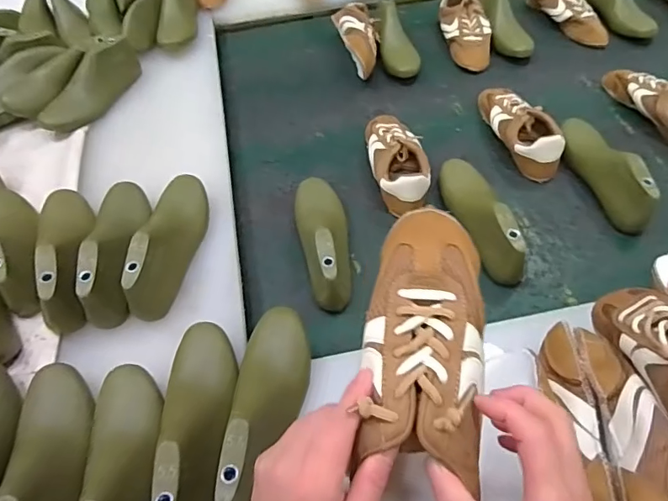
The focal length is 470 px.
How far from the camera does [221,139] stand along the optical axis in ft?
2.747

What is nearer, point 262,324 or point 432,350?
point 432,350

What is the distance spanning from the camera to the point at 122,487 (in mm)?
441

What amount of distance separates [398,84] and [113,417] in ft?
2.511

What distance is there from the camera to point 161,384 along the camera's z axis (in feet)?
1.765

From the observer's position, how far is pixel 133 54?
36.21 inches

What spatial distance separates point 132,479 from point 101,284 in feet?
0.751

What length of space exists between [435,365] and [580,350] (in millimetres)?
266

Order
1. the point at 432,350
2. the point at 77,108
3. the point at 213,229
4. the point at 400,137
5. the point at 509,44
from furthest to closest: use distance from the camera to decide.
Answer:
the point at 509,44, the point at 77,108, the point at 400,137, the point at 213,229, the point at 432,350

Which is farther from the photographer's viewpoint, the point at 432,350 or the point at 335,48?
the point at 335,48

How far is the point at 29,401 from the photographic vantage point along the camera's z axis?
1.674 feet

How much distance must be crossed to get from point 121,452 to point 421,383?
1.173 feet

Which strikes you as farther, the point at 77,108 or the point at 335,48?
the point at 335,48

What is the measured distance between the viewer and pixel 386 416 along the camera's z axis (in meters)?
0.272

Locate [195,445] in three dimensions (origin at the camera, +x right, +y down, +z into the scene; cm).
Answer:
(-13.3, 18.7, 45.4)

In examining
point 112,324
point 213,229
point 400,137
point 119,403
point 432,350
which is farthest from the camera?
point 400,137

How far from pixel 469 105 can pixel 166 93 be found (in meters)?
0.569

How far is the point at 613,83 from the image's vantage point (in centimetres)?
87.4

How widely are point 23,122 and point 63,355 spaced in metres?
0.510

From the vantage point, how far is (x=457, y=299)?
0.300m

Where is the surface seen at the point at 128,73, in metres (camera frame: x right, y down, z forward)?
(-0.394, -0.340, 0.909)

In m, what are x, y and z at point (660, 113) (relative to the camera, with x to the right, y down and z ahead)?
(0.548, -0.229, 0.795)

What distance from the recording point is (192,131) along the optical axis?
82.8 centimetres
